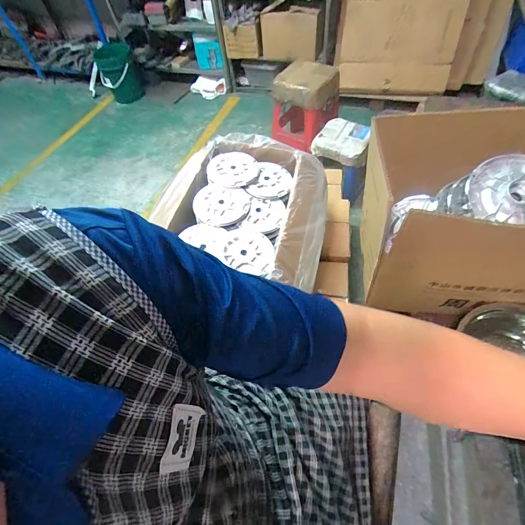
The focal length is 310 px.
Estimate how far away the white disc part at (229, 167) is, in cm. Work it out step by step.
Edge pixels: (206, 170), (259, 170)
True size ≈ 14.5 cm
Size in the image = 259 - 206 = 53 px
Distance = focal length × true size / size in the image = 310 × 14.5 / 53 = 84.8 cm
